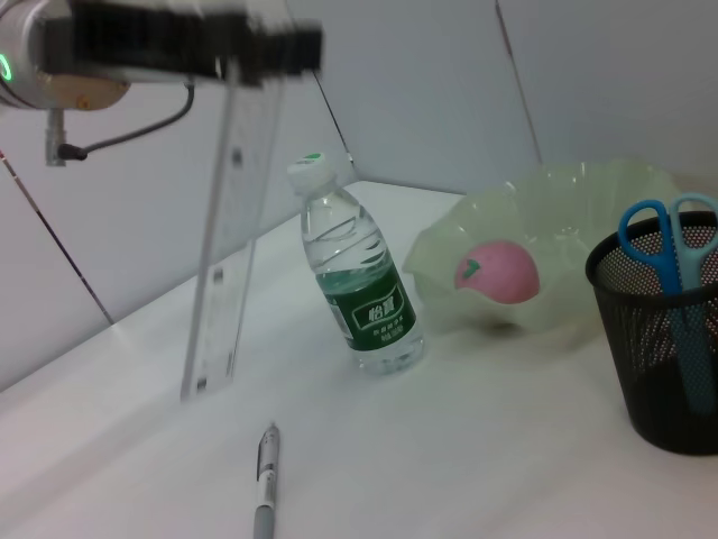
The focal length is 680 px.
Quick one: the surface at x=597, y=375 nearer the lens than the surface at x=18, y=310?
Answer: yes
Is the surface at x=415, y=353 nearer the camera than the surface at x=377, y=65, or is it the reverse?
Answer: the surface at x=415, y=353
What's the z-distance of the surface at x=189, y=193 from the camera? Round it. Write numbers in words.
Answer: ninety-one centimetres
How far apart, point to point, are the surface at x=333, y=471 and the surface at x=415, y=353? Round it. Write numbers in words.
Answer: twelve centimetres
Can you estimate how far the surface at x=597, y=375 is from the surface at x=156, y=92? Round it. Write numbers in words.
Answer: sixty-five centimetres
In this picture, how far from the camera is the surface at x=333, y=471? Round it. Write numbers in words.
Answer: forty-seven centimetres
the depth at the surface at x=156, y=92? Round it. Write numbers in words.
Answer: eighty-six centimetres
